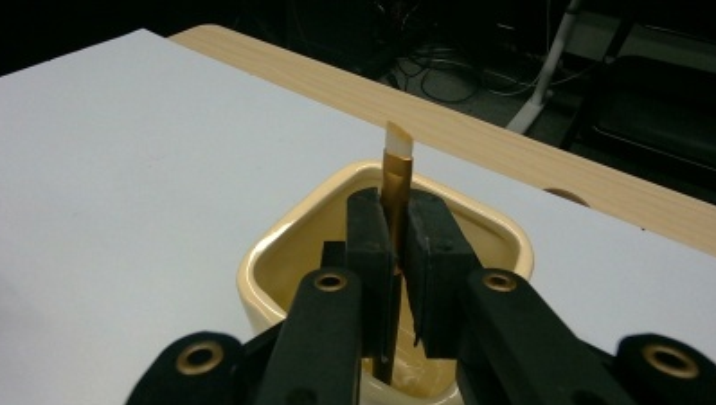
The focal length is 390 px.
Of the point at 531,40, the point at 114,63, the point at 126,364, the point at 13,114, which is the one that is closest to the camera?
the point at 126,364

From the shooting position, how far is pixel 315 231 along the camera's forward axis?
0.158m

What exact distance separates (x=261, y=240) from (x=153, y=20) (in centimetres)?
132.8

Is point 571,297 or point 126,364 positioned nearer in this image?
point 126,364

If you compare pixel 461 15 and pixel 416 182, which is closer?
pixel 416 182

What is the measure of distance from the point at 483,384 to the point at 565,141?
1.004 meters

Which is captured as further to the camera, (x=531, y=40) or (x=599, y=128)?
(x=531, y=40)

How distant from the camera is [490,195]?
0.313 meters

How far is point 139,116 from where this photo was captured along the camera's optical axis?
37.7 centimetres

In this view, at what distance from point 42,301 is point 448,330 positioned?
268 millimetres

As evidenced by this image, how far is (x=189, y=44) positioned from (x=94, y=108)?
0.196 m

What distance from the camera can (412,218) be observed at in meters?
0.092

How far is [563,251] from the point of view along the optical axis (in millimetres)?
275

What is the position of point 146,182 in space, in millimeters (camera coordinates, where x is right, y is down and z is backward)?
(-170, -16, -313)

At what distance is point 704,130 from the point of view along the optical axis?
2.520 feet

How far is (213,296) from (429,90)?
159.5 centimetres

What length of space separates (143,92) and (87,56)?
12.2 centimetres

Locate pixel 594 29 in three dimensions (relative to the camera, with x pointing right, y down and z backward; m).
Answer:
(0.805, -0.588, -1.314)

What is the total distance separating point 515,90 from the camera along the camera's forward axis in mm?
1718

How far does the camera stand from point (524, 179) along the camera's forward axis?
1.183 ft

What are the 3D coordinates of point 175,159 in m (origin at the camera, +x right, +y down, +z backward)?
(-0.157, -0.037, -0.334)

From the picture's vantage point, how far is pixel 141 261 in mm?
261

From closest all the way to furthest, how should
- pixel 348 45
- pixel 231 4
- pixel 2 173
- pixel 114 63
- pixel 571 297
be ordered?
pixel 571 297 < pixel 2 173 < pixel 114 63 < pixel 231 4 < pixel 348 45
